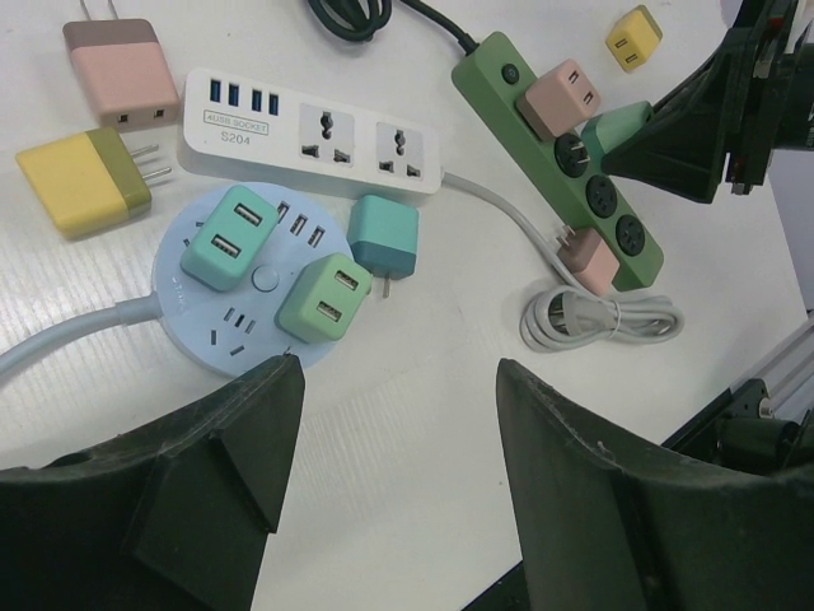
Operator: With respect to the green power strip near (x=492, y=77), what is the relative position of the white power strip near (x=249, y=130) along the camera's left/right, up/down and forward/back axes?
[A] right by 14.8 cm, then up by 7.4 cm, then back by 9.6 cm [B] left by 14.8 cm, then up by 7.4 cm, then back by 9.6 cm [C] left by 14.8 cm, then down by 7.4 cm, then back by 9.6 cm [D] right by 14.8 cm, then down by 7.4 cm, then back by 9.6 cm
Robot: C
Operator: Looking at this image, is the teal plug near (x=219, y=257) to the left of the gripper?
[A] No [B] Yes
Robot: B
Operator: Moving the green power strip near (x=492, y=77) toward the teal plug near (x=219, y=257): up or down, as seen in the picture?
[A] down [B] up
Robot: A
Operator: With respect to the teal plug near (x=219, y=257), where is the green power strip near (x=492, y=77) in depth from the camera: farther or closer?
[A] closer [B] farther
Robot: B
